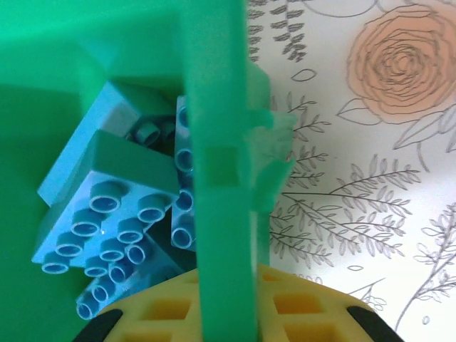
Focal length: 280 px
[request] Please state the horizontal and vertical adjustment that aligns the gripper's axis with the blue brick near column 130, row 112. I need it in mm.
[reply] 41 mm to the left, then 46 mm up
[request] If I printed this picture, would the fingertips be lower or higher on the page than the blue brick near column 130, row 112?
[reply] lower
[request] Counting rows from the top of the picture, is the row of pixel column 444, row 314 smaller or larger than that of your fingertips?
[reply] larger
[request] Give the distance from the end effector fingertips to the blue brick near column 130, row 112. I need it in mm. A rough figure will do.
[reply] 75 mm
